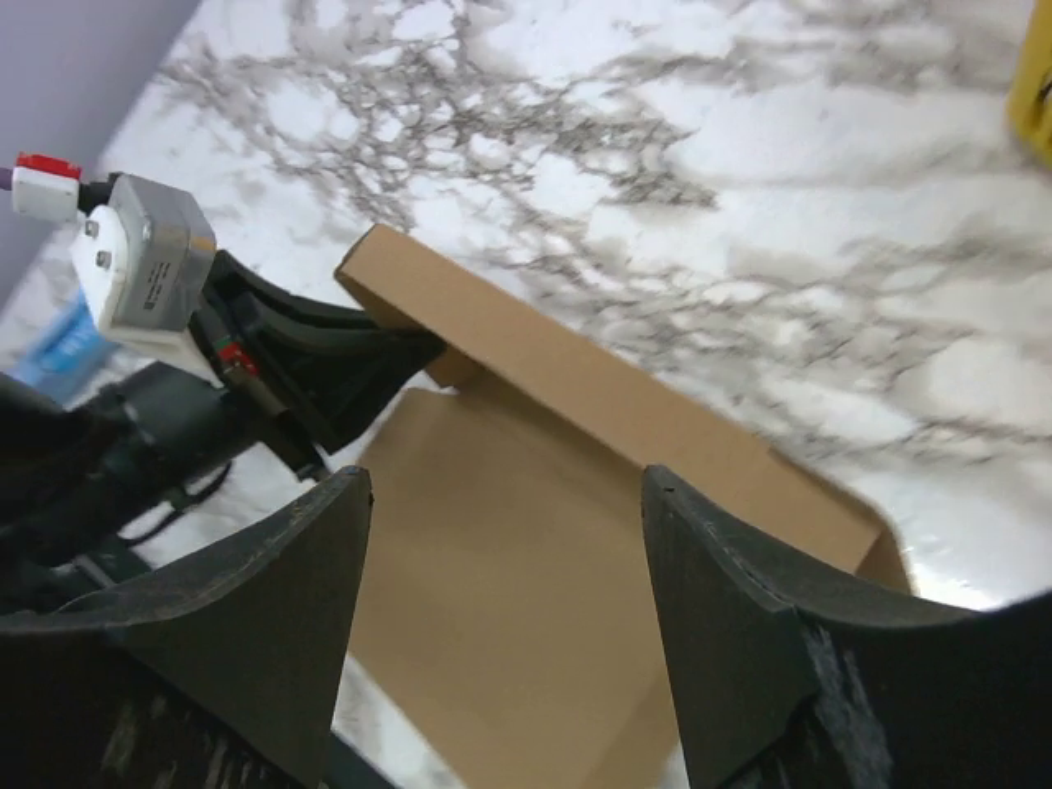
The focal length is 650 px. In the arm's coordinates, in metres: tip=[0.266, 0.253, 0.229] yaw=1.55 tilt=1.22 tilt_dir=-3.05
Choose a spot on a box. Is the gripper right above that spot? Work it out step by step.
Box: at (505, 623)
Going straight down, the gripper lands at: (646, 558)
Offset right in the image ≈ -0.079 m
Offset up in the image ≈ -0.032 m
Image right, in the arm's axes = (cos(yaw), sin(yaw)) = (cos(1.55), sin(1.55)) = (0.021, 1.000)
Image up, in the arm's axes = (-sin(yaw), cos(yaw)) = (-1.000, 0.021)
Move = offset right × image right + offset up × image up = -0.079 × (0.021, 1.000) + (-0.032) × (-1.000, 0.021) = (0.030, -0.080) m
New position = tip + move = (0.266, 0.253) + (0.030, -0.080) = (0.296, 0.173) m
Length of the move = √(0.030² + (-0.080)²) = 0.085 m
Lined up (within 0.02 m)? 0.085 ≥ 0.02, so no
